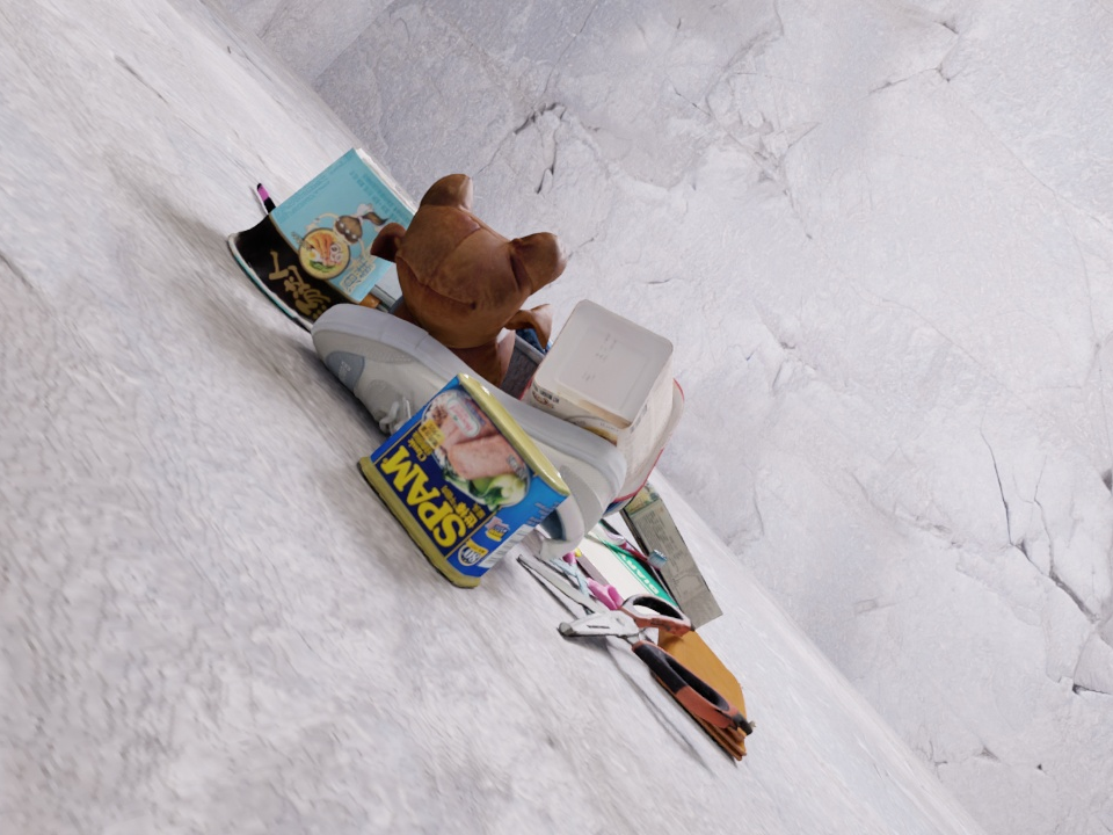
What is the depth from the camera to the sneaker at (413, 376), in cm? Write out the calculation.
Edge pixels: (334, 306), (597, 522)
Physical size parallel to the image plane ~ 23.4 cm
Size in pixels = sqrt((597 - 334)**2 + (522 - 306)**2) = 340 px
Focal length ~ 1060 px
Distance from the camera = focal length * physical size / size in pixels = 1060 * 23.4 / 340 = 73.0 cm
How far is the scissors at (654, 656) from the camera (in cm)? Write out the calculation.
Edge pixels: (519, 558), (744, 708)
Physical size parallel to the image plane ~ 20.7 cm
Size in pixels = sqrt((744 - 519)**2 + (708 - 558)**2) = 270 px
Distance from the camera = focal length * physical size / size in pixels = 1060 * 20.7 / 270 = 81.3 cm
